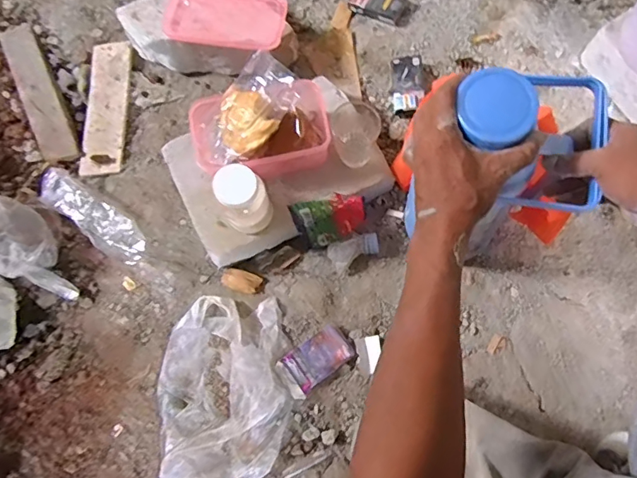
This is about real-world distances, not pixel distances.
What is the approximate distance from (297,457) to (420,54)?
0.69m

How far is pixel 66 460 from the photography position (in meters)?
0.72

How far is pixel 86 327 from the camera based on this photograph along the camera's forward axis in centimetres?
80.5

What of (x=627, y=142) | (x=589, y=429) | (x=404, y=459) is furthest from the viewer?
(x=589, y=429)

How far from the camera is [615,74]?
71.7 centimetres

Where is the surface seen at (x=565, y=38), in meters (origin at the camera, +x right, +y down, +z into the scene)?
(0.418, -0.337, 0.792)

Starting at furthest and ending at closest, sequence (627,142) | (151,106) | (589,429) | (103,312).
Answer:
1. (151,106)
2. (103,312)
3. (589,429)
4. (627,142)

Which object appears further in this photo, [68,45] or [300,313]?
[68,45]

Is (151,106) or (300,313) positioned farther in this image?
(151,106)

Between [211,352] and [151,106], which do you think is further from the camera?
[151,106]

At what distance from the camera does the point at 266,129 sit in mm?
649

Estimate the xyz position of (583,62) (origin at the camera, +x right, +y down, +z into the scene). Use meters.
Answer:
(0.435, -0.290, 0.768)

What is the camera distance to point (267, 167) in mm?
709

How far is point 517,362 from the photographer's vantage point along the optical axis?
691 mm

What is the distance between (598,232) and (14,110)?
3.258 feet

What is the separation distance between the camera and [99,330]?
2.605 feet

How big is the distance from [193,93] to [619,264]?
752 millimetres

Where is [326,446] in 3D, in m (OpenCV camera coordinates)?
(0.014, 0.303, 0.709)

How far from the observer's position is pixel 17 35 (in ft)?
3.06

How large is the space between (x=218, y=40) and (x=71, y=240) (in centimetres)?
40.5

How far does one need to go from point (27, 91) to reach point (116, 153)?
0.639 ft

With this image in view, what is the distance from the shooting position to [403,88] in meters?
0.81

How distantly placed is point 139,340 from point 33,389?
16.3cm
